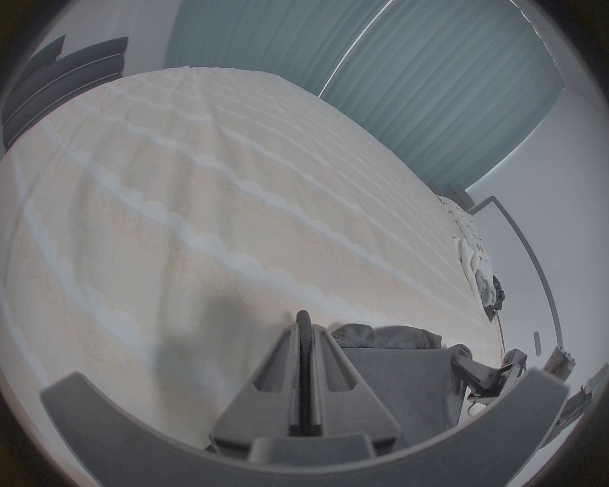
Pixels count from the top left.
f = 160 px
Say whether the spot at pixel [158, 291] sits closer to the lens than the spot at pixel [281, 163] does. (Y/N)
Answer:
Y
farther from camera: the spot at pixel [420, 237] or the spot at pixel [238, 386]?
Answer:
the spot at pixel [420, 237]
Which is at less depth: the spot at pixel [355, 306] or the spot at pixel [409, 279]?
Answer:
the spot at pixel [355, 306]
Camera-to-spot at pixel [250, 201] range (centimeters)? Round it.
Answer:
approximately 15 centimetres
Distance between the spot at pixel [281, 163] and the spot at pixel [250, 201] please
In centimeters, please. Round it.
Answer:
approximately 9 centimetres
